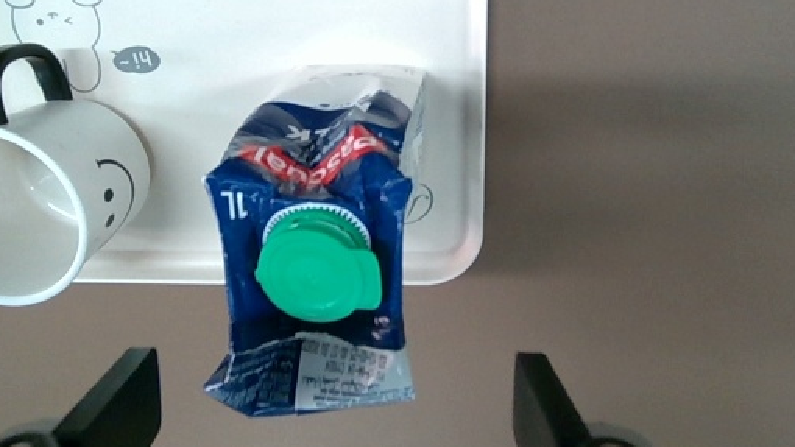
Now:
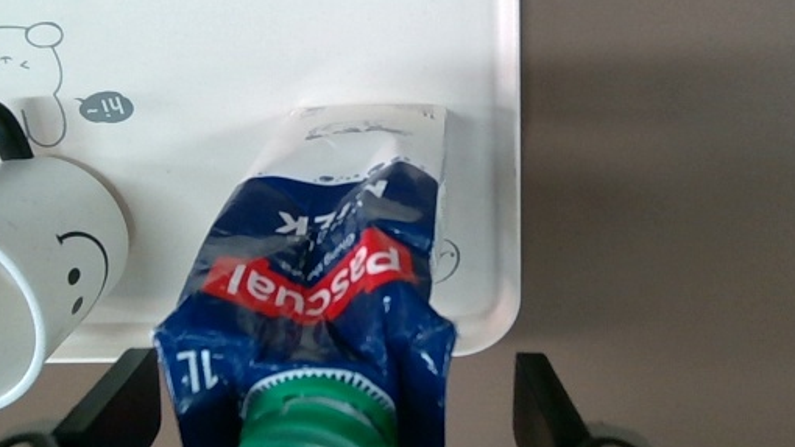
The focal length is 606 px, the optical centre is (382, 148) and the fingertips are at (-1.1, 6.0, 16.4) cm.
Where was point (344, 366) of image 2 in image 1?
[336, 203]
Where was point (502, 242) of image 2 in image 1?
[469, 187]
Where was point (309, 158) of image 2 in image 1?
[311, 91]
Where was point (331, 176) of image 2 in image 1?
[328, 104]
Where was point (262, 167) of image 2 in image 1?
[274, 96]
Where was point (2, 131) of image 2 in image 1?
[48, 75]
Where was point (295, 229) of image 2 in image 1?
[300, 136]
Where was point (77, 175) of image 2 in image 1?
[109, 116]
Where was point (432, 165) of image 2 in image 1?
[408, 99]
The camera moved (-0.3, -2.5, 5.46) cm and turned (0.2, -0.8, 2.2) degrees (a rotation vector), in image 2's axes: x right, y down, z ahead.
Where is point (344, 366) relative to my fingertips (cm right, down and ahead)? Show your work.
In image 1: (336, 203)
Lens distortion: small
Corrected for the turn = (336, 203) rotated by (-0.2, 0.8, -2.2) degrees = (347, 207)
Parallax in y = 207 - 366 = -159 px
Pixels from centre = 207 - 148 = 59 px
Depth = (focal length · move down - pixels from centre · move ahead) / parallax = (606 · (-2.5) - 59 · 5.46) / (-159) = (-1515 - 322.14) / (-159) = -1837.14 / (-159) = 11.6 cm
Right of the camera = (x - centre x) · depth / focal length = (344 - 382) · 11.6 / 606 = -0.7 cm
Down from the camera = (y - centre y) · depth / focal length = (366 - 148) · 11.6 / 606 = 4.2 cm
Offset = (right, down, depth) - fingertips = (-0.7, 4.2, 11.6) - (-1.1, 6.0, 16.4) = (0.4, -1.8, -4.8) cm
Between the fingers? no
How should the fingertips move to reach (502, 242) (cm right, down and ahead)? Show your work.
In image 1: (469, 187)
Lens distortion: small
Corrected for the turn = (469, 187) rotated by (-0.2, 0.8, -2.2) degrees = (479, 186)
Parallax in y = 186 - 242 = -56 px
Pixels from centre = 186 - 148 = 38 px
Depth = (focal length · move down - pixels from centre · move ahead) / parallax = (606 · (-2.5) - 38 · 5.46) / (-56) = (-1515 - 207.48) / (-56) = -1722.48 / (-56) = 30.8 cm
Right of the camera = (x - centre x) · depth / focal length = (502 - 382) · 30.8 / 606 = 6.1 cm
Down from the camera = (y - centre y) · depth / focal length = (242 - 148) · 30.8 / 606 = 4.8 cm
Offset = (right, down, depth) - fingertips = (6.1, 4.8, 30.8) - (-1.1, 6.0, 16.4) = (7.2, -1.2, 14.4) cm
Between the fingers? no
